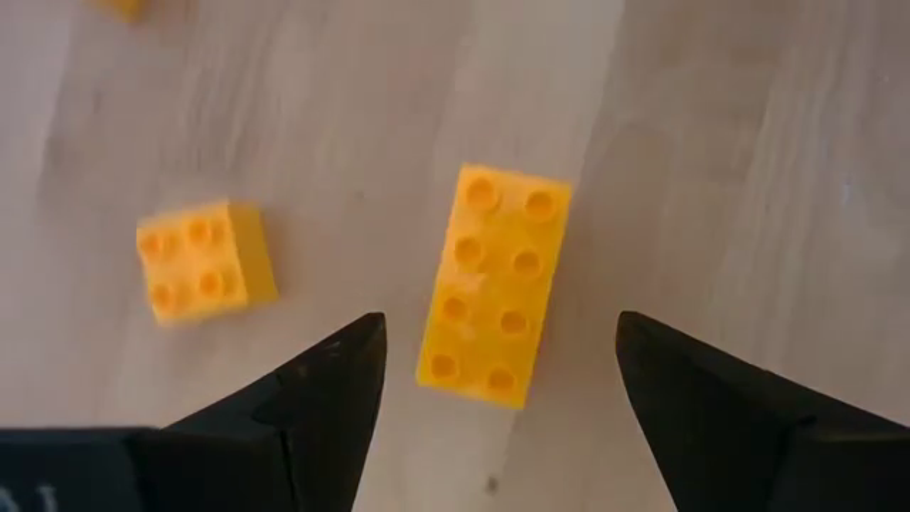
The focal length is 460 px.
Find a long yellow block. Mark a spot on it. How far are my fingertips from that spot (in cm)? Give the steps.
Where the fingertips would meet: at (501, 340), depth ≈ 11.0 cm
Long yellow block: at (498, 285), depth ≈ 13.9 cm
Forward = object depth − fingertip depth = 13.9 − 11.0 = 2.9 cm
Right of the fingertips ≈ 0.2 cm
Down from the fingertips ≈ -1.1 cm
Distance = √(forward² + right² + down²) = √(2.9² + 0.2² + (-1.1)²) = 3.1 cm
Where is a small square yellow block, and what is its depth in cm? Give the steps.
Position in the image: (204, 262)
Opposite edges: (144, 275), (267, 248)
Size in pixels = √((267 − 144)² + (275 − 248)²) = 126 px
True size ≈ 4.1 cm
Depth = focal length × true size ÷ size in pixels = 460 × 4.1 ÷ 126 = 15.0 cm
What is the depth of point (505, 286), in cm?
13.9
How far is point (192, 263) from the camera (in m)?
0.154
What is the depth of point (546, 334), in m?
0.157
